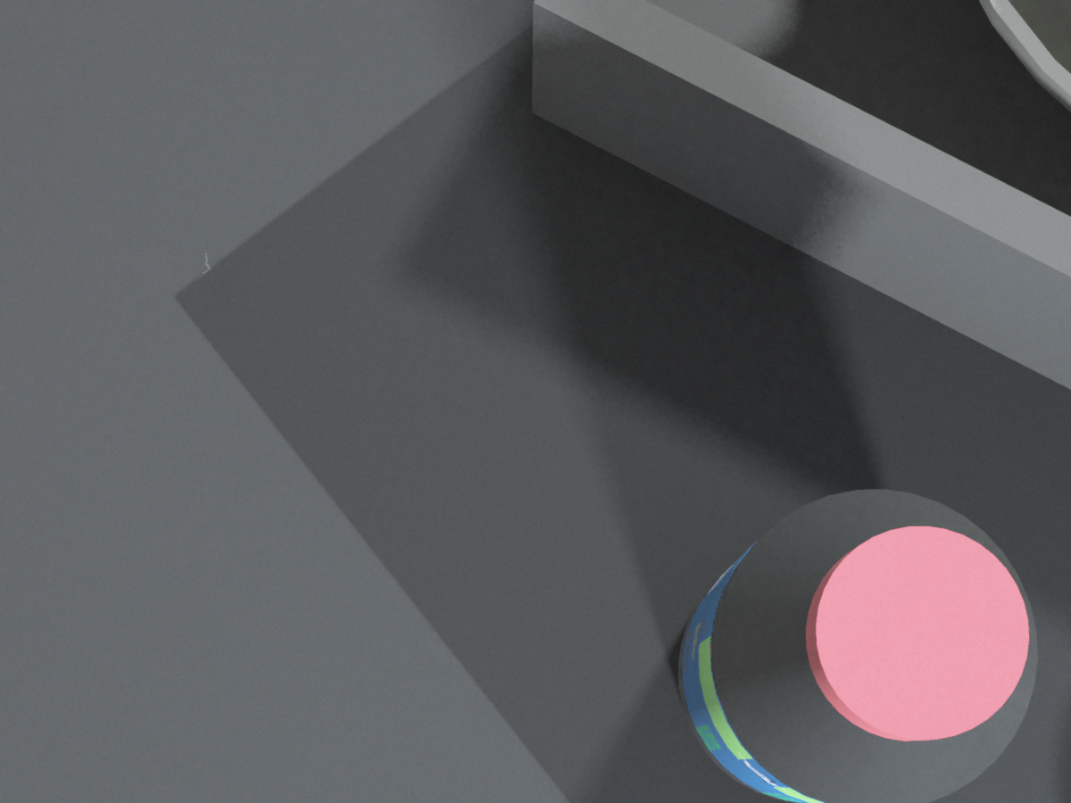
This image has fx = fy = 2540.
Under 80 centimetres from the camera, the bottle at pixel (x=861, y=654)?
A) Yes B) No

A

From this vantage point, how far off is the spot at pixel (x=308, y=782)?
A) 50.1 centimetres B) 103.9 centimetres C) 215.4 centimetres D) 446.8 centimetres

A

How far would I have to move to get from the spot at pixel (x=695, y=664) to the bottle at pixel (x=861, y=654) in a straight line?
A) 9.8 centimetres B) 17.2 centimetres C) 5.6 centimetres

A

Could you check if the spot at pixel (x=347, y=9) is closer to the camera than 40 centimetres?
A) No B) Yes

A

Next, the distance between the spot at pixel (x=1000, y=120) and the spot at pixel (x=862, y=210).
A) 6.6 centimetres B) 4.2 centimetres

A

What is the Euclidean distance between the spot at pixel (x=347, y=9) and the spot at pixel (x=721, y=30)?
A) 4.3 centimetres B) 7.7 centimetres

B

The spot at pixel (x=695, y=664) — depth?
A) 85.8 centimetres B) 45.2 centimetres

B

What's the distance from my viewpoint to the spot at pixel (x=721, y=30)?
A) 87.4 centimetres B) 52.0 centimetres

B

